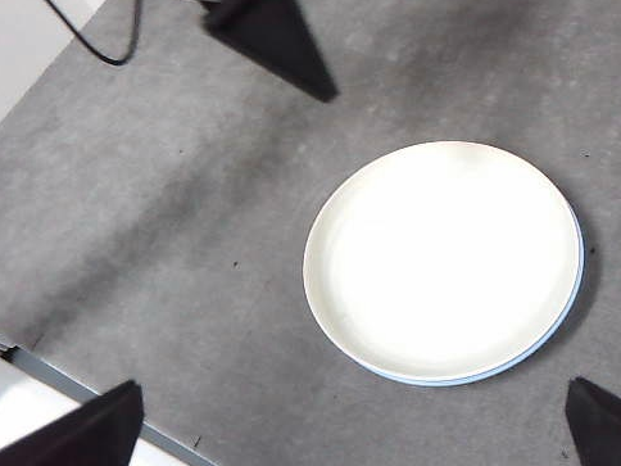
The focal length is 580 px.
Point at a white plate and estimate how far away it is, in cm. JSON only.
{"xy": [443, 261], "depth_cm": 45.1}
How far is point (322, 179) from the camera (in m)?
0.540
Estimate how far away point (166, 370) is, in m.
0.491
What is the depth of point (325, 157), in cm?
55.3
